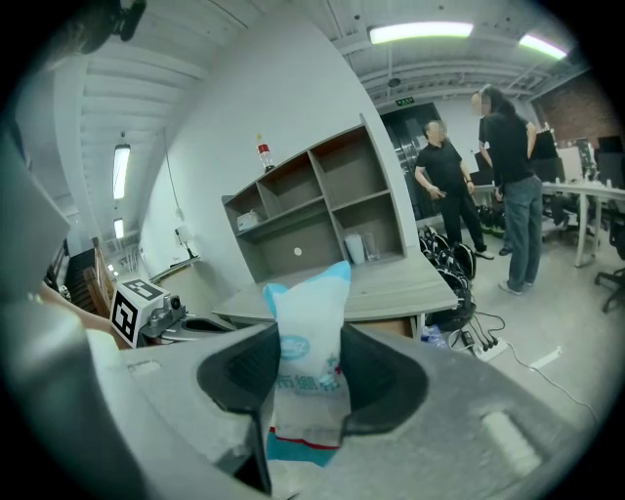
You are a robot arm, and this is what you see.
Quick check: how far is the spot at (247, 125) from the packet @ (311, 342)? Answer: 114.2 centimeters
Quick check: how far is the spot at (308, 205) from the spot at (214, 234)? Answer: 94.8 centimeters
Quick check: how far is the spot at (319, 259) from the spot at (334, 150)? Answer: 57.8 centimeters
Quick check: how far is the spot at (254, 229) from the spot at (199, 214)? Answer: 77.7 centimeters
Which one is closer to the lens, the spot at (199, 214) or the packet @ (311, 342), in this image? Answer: the packet @ (311, 342)
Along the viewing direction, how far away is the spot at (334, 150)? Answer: 62.5 centimeters
